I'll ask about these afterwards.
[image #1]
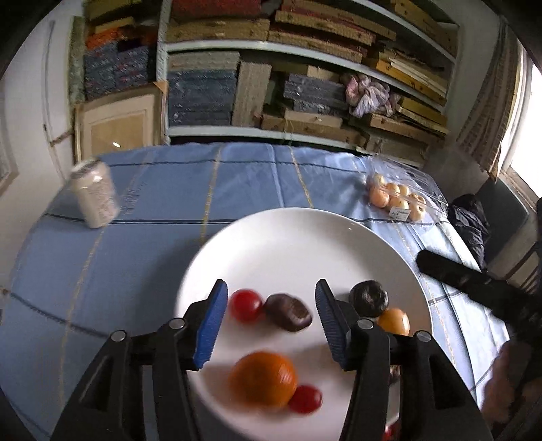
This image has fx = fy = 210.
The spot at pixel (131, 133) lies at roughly 0.851 meters from the camera.
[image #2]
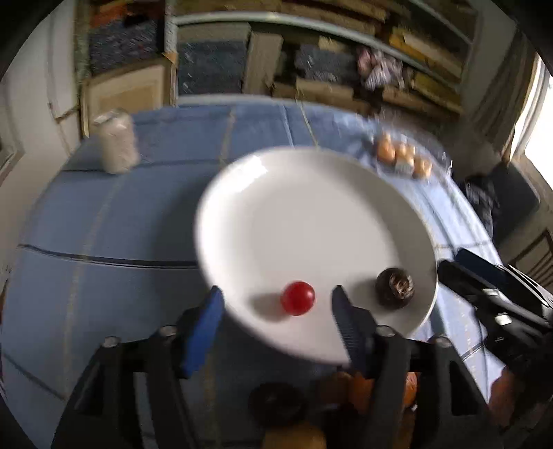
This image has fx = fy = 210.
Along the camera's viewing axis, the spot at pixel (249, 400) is 0.111 meters out.
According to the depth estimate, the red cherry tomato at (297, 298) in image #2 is 0.152 meters from the camera.
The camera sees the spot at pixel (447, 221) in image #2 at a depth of 0.290 meters.
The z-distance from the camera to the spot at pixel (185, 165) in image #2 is 0.270 meters.
